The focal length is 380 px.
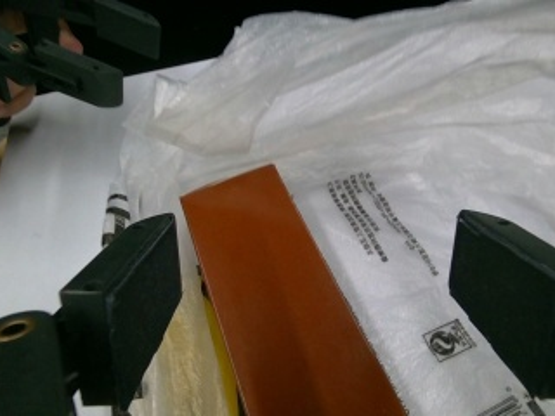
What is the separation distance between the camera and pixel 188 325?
0.500 ft

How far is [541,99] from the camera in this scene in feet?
0.485

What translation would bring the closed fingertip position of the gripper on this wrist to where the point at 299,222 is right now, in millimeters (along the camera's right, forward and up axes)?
(-1, 51, 0)

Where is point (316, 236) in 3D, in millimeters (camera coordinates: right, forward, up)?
(23, 223, -17)

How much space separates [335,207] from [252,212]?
8.0 cm

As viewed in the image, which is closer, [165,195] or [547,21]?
[547,21]

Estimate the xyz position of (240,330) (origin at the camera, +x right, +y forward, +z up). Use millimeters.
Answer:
(-14, 138, -45)

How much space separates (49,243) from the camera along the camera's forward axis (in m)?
0.237

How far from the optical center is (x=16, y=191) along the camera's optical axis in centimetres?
26.4

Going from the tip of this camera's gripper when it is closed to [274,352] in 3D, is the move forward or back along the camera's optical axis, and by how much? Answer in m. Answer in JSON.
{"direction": "forward", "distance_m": 0.020}

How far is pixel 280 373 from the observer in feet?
0.420

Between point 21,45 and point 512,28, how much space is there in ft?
0.689

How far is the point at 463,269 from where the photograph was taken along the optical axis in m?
0.089

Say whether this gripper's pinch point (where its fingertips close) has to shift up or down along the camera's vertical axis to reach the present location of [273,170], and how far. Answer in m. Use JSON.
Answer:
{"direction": "up", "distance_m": 0.025}

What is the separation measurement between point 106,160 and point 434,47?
0.228m

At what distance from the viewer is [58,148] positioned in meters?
0.286

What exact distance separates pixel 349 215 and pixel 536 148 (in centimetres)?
10.1

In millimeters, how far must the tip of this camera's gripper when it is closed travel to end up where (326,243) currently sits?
110

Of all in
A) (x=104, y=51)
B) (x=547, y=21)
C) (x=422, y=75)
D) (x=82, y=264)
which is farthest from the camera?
(x=104, y=51)

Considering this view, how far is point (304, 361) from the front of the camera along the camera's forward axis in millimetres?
129

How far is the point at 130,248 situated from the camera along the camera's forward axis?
3.03 inches

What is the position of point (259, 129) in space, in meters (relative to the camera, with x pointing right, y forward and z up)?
(-0.009, 0.182, 0.038)

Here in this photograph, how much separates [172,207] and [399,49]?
12.5cm

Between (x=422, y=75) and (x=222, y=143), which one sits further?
(x=222, y=143)

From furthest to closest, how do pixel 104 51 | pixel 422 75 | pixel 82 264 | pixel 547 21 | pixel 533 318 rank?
1. pixel 104 51
2. pixel 82 264
3. pixel 422 75
4. pixel 547 21
5. pixel 533 318

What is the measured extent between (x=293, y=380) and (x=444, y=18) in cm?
14.1

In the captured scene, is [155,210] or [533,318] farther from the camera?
[155,210]
